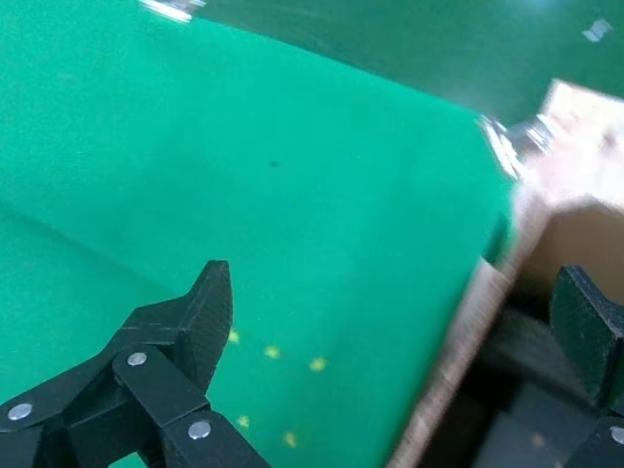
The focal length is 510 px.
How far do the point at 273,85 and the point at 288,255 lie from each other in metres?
0.210

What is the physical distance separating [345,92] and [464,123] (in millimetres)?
142

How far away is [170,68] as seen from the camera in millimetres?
672

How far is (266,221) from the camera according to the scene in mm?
580

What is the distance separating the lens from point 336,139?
576 millimetres

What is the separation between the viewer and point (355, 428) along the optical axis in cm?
49.8

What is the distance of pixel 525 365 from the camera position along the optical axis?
0.477 meters

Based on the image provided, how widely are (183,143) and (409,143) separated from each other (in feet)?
0.914

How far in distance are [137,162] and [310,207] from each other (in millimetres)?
241

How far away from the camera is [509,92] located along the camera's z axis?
52.9 centimetres

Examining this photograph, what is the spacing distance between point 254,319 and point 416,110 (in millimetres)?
291

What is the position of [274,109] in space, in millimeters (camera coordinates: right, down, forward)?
(-42, -147, 610)

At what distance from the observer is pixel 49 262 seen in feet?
2.188

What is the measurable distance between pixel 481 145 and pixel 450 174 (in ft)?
0.146

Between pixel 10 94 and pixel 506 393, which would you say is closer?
pixel 506 393

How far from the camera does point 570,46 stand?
51.9cm

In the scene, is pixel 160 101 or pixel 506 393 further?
pixel 160 101

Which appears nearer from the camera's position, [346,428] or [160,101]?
[346,428]

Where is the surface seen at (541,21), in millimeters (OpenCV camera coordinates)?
(251, -233, 535)

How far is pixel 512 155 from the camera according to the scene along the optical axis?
50.7cm

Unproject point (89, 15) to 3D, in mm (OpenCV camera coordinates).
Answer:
(-306, -302, 740)
